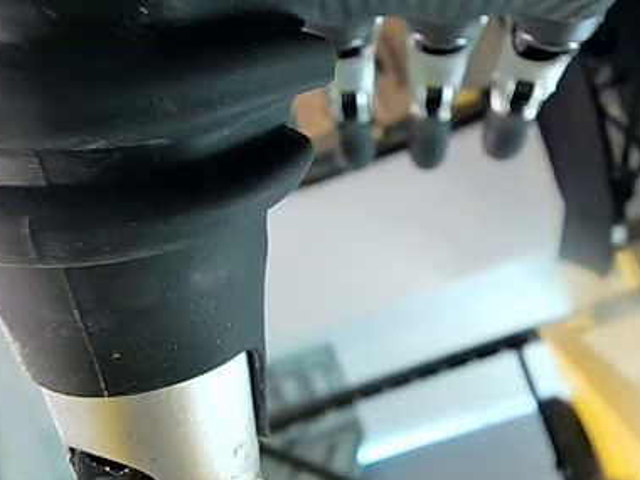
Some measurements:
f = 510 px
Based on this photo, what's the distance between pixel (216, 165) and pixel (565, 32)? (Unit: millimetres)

About 94 mm apart.

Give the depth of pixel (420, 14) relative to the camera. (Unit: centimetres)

10 cm from the camera.

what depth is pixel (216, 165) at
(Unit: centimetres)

6 cm, roughly.

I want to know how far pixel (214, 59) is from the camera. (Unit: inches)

Close to 2 in.

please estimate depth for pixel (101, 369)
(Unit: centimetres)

It's roughly 7 cm from the lens.

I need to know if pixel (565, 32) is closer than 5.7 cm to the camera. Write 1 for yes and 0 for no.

0

